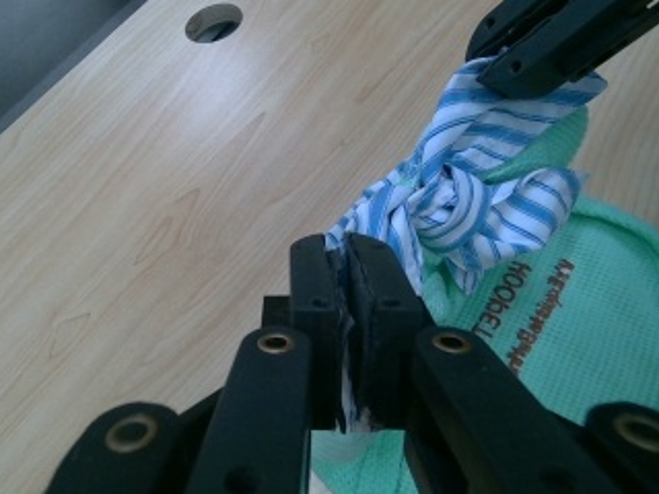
- I'd like to know the distance between pixel 167,264 and the bag at 598,332. [m] Roughly is fine. Just the number.
= 0.22
- Report the depth value at the bag at 598,332. [m] Roughly is fine. Just the number.
= 0.20
- What is the distance between the camera and pixel 163,280, in m? Roughly is fine. Just the number.
= 0.25
- Looking at this photo, what's the depth of pixel 167,264, in m? Roughly is fine. Just the number.
= 0.26
- Of the two, pixel 233,239 and pixel 231,373, which one is farther back?
= pixel 233,239
- pixel 161,188 or pixel 21,414 nearer to camera
= pixel 21,414
- Give me the range from the camera to pixel 396,138. [m] Roughly is fine. Just the number.
= 0.28
